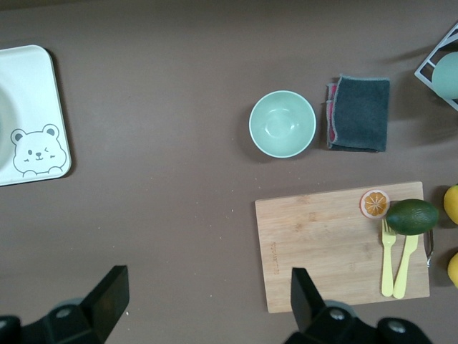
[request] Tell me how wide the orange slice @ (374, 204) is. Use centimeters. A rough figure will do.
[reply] Around 6 centimeters across.
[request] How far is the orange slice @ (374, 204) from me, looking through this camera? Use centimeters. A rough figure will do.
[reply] Around 54 centimeters.
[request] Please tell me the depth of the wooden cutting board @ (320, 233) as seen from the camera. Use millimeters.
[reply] It's 555 millimeters away.
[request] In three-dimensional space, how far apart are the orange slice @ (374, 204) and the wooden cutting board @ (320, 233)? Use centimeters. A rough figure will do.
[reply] ~12 centimeters
